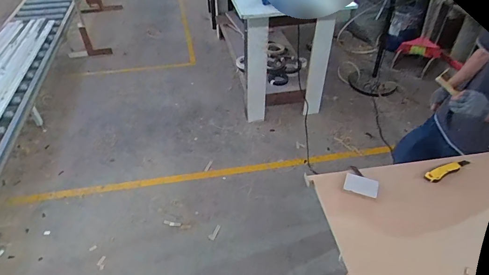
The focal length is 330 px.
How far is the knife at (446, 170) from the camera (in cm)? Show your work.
Edges: (427, 180), (464, 160)
Actual span across the line of sight ≈ 12.8 cm
Span in the image = √((464 − 427)² + (180 − 160)²) = 42 px
Distance = focal length × actual span / span in the image = 330 × 12.8 / 42 = 100.6 cm
